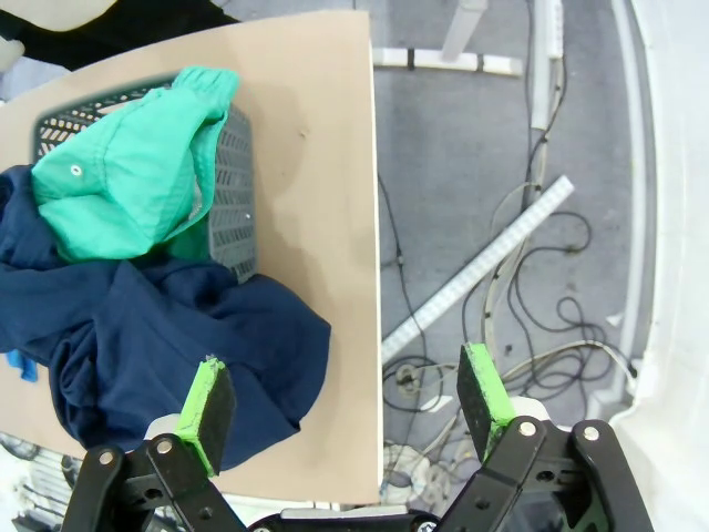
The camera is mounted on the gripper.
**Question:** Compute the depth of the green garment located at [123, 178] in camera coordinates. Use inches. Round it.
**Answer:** 9 inches

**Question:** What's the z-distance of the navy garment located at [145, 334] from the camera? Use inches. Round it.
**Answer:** 9 inches

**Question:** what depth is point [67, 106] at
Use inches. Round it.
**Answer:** 12 inches

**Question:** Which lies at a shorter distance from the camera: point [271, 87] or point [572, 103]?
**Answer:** Point [271, 87]

